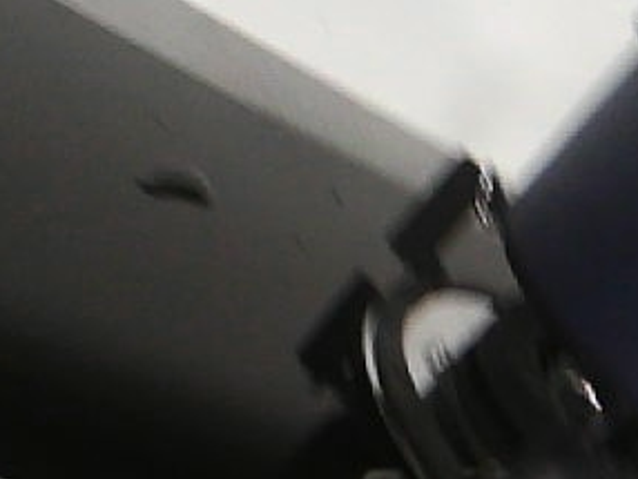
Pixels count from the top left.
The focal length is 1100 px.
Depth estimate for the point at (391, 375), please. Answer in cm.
36.5 cm
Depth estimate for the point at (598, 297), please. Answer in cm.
29.8 cm
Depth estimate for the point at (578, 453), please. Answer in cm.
32.1 cm
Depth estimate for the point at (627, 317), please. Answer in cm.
29.2 cm
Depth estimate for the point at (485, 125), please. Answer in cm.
61.8 cm
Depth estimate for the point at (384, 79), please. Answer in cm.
59.8 cm
